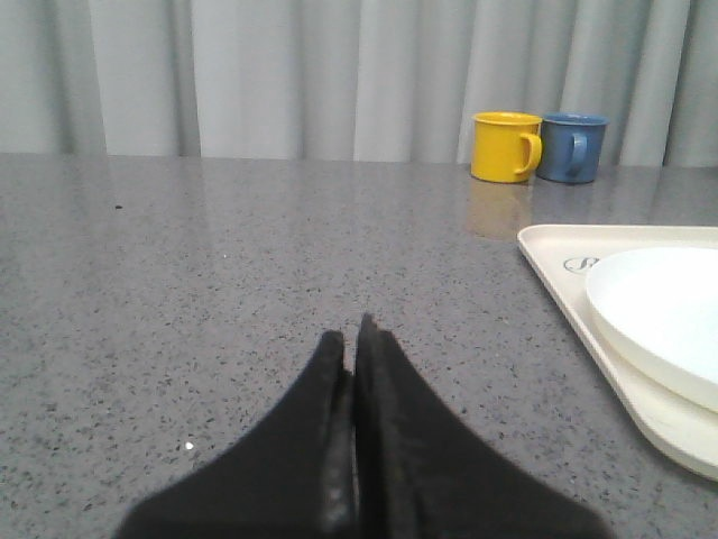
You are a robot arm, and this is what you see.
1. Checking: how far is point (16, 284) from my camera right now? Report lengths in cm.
36.7 centimeters
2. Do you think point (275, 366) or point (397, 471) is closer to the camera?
Point (397, 471)
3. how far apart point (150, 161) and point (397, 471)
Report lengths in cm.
71.3 centimeters
